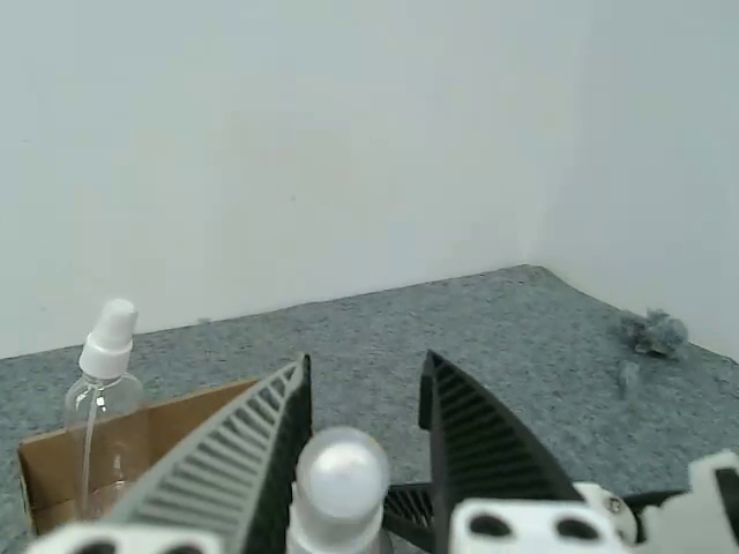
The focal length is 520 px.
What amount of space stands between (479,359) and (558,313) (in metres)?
0.198

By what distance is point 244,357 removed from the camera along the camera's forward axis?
590mm

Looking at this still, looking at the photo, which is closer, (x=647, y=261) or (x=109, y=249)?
(x=109, y=249)

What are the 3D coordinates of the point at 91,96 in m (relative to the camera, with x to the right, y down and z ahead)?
(-0.246, -0.164, 0.465)

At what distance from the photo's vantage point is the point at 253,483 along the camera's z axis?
0.281ft

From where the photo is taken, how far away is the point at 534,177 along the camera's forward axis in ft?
2.641

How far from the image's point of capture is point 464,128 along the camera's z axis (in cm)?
69.4

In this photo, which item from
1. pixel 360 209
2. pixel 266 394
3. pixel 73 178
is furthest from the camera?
pixel 360 209

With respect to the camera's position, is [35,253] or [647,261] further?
[647,261]

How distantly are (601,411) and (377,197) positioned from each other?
36.6 centimetres

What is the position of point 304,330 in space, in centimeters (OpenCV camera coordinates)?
(-8.0, 6.3, 65.3)

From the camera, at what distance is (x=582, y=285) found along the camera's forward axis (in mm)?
858

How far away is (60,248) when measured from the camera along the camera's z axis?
19.99 inches

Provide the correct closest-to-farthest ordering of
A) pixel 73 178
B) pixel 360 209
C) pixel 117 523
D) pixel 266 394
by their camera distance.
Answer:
pixel 117 523, pixel 266 394, pixel 73 178, pixel 360 209

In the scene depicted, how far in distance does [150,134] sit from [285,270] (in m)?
0.224

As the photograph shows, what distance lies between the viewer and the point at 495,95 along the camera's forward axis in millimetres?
696

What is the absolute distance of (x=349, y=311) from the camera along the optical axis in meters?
0.706

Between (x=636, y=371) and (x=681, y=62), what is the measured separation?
16.05 inches

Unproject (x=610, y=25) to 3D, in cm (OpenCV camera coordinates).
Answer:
(33.9, -35.6, 72.9)

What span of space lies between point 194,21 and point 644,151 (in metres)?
0.603

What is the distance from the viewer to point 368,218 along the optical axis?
2.238 ft

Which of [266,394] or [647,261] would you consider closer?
[266,394]

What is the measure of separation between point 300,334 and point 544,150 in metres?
0.461
